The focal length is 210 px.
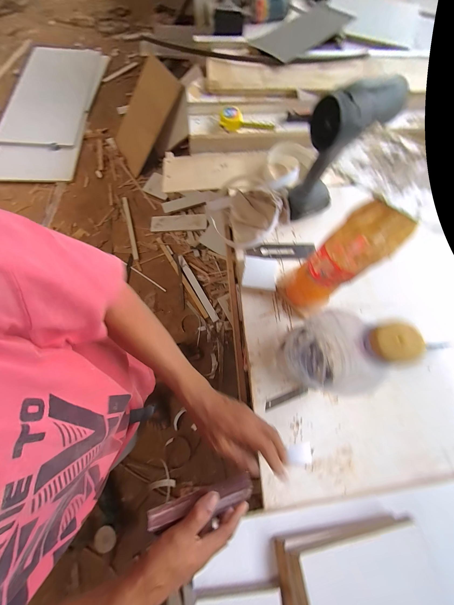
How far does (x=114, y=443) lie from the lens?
309mm

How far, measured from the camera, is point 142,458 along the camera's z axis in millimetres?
1040

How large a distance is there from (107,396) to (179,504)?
0.174 m

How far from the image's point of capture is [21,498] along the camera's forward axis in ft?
0.487

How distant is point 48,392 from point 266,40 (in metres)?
1.324

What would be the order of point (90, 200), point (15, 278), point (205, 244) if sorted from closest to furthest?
point (15, 278) < point (205, 244) < point (90, 200)

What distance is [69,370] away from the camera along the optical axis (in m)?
0.204

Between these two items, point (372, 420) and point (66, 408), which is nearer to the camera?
point (66, 408)

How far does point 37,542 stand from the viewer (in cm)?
18.6

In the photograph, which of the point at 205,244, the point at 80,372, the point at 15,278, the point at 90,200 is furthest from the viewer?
the point at 90,200

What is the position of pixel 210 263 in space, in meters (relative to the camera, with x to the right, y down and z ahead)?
(-0.108, -0.255, 1.384)

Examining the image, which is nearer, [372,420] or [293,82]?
[372,420]

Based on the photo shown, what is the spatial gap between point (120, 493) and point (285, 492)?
1043 mm

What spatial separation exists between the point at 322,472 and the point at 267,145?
0.826 meters

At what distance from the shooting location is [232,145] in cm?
63.8

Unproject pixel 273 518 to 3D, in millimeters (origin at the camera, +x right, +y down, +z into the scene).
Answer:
(80, 373, 368)

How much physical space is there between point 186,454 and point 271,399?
0.875 m

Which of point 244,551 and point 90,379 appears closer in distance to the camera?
point 90,379

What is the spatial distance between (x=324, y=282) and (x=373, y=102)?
1.012 ft

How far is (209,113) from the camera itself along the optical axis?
2.183 feet

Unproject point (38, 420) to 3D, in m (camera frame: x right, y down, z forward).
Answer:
(-0.142, 0.089, 0.161)

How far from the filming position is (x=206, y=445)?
1064mm

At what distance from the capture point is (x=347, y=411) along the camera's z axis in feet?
1.431
